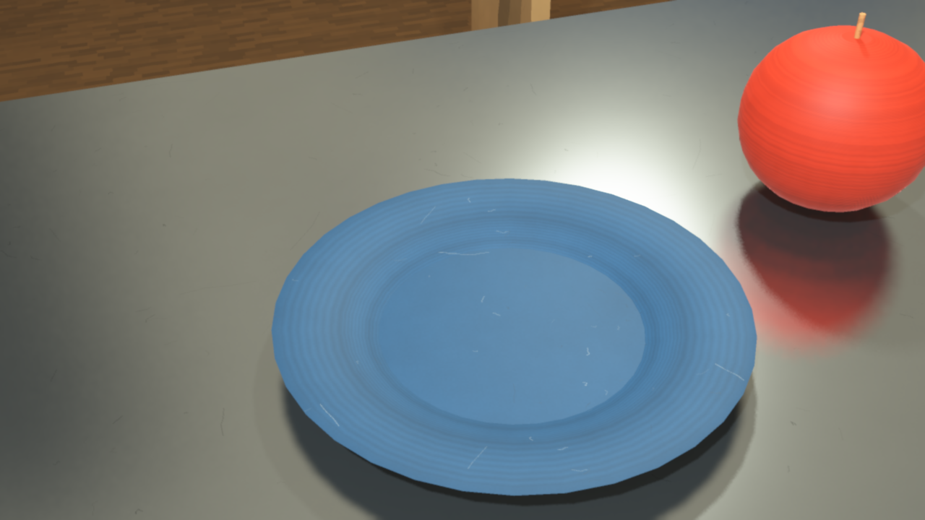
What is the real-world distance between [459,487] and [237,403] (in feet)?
0.309

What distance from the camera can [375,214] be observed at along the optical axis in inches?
16.19

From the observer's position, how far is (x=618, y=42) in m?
0.577

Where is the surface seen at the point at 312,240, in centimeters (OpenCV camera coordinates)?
(-6.5, -0.9, 42.0)

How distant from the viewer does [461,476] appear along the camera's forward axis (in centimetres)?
29.7

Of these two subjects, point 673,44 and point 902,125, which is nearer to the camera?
point 902,125

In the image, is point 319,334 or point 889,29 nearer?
point 319,334

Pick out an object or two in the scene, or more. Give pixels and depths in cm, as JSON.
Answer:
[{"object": "plate", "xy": [514, 336], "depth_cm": 36.3}]

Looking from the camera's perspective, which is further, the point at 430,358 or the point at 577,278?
the point at 577,278

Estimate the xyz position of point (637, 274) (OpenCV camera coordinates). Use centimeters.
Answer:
(7.0, 0.6, 38.7)

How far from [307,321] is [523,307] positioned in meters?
0.083

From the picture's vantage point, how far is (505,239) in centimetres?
40.9

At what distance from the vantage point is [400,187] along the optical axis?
1.486 ft

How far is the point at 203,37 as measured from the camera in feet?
8.466

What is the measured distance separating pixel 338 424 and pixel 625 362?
107mm

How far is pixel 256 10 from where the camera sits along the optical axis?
2.720 m

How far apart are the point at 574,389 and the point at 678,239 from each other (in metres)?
0.091

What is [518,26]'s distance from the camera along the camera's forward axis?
597 millimetres
